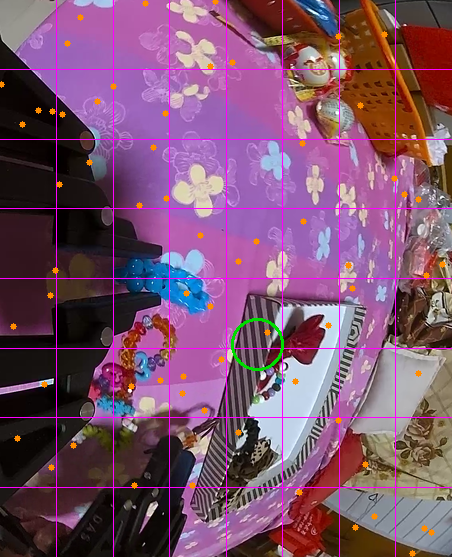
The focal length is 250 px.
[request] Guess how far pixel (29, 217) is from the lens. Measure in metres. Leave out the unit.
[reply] 0.103
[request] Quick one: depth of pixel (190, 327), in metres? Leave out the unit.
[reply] 0.185
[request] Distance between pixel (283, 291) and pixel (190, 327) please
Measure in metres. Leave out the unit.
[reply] 0.109
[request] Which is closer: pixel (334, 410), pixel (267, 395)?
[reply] pixel (267, 395)
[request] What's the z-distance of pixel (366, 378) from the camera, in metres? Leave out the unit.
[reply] 0.563
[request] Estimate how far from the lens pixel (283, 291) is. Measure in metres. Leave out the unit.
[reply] 0.248
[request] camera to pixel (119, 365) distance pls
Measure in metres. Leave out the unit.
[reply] 0.152
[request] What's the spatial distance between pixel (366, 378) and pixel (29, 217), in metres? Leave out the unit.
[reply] 0.750
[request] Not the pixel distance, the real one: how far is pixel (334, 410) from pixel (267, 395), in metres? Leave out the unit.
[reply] 0.324
